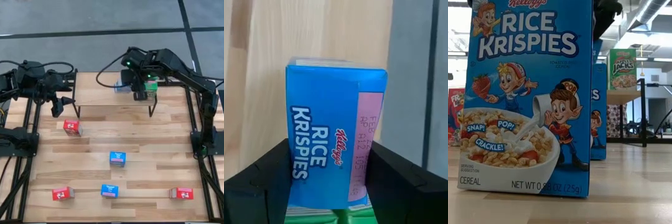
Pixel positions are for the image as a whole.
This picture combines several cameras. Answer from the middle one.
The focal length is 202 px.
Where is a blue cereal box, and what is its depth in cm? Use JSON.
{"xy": [334, 127], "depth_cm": 8.8}
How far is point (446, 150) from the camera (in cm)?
178.6
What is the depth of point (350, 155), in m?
0.091
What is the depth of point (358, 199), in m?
0.100
